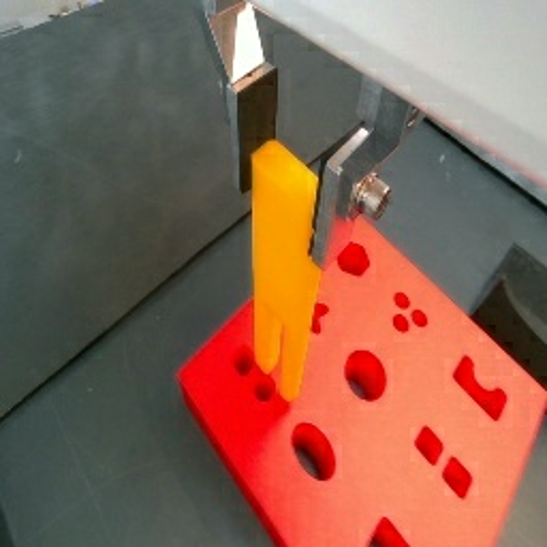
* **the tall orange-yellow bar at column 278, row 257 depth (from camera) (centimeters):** 17.2
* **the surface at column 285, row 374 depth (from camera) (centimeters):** 23.6
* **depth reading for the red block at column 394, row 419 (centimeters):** 27.3
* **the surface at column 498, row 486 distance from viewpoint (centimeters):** 25.5
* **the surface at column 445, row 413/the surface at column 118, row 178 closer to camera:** surface at column 445, row 413
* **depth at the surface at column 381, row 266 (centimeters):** 34.3
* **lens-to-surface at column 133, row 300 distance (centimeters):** 34.8
